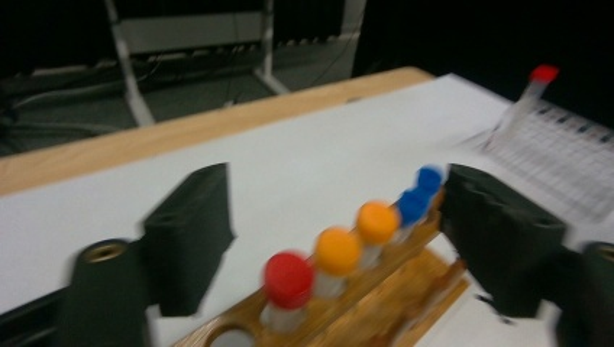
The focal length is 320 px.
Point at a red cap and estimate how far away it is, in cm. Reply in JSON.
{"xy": [288, 271], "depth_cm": 12.6}
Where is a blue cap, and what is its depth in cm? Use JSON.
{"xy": [411, 204], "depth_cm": 17.4}
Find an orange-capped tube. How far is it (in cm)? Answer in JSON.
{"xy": [338, 252], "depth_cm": 13.9}
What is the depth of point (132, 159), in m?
0.38
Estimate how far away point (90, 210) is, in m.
0.29
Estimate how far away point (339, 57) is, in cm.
237.4
